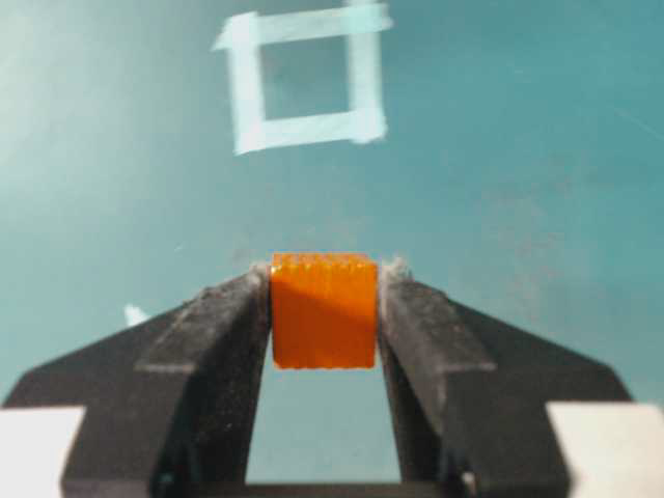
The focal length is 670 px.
> I'm wondering how far the point at (268, 17) is from the small orange cube block at pixel (323, 309). [cm] Digits only.
20.8
> the point at (551, 453) further than 20 cm from cam
Return a boolean.
False
> Which of the two, the point at (603, 441) or the small orange cube block at pixel (323, 309), is further from the camera?
small orange cube block at pixel (323, 309)
